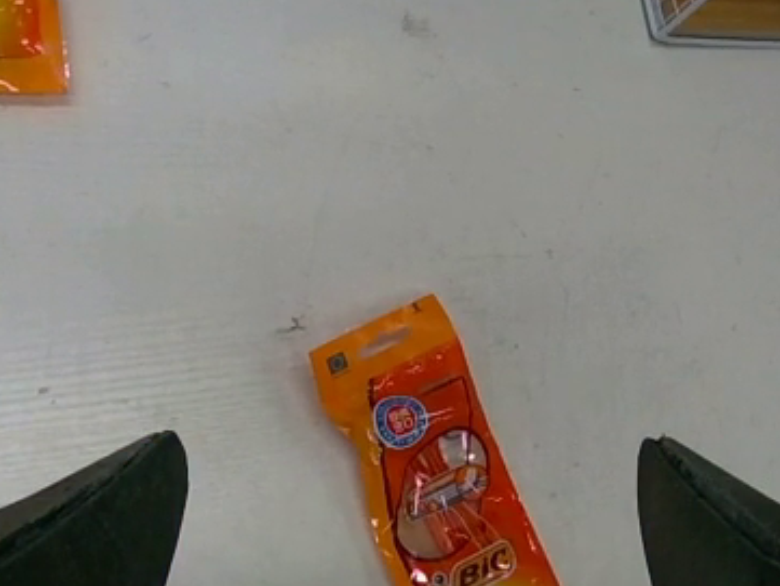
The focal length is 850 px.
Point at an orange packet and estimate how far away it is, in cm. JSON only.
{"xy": [459, 548], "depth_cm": 37.2}
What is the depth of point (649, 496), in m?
0.14
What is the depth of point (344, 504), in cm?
37.3
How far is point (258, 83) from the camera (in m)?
0.40
